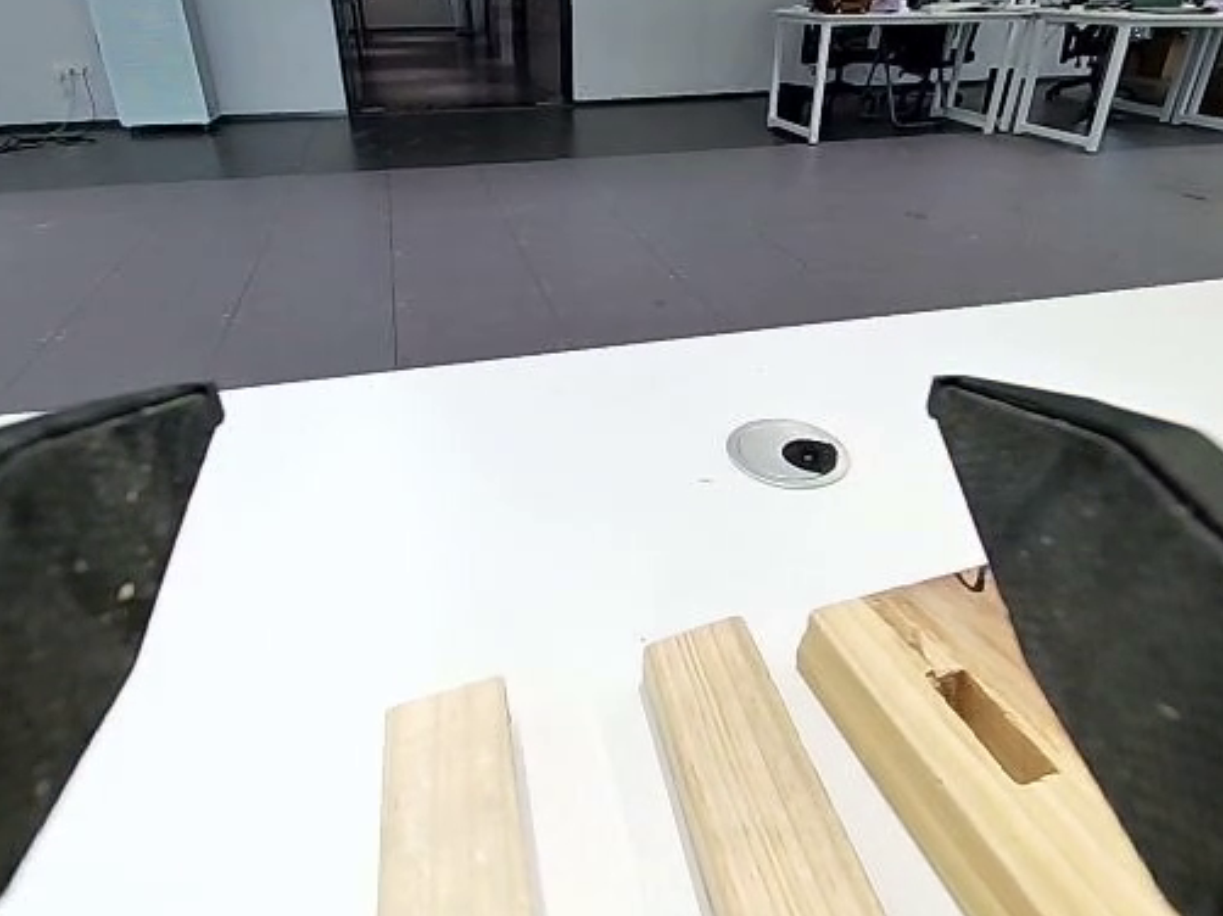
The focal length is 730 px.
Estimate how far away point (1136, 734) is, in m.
0.06
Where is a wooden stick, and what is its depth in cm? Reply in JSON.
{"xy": [780, 868], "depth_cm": 18.8}
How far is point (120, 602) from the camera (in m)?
0.08
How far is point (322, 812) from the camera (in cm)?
22.0
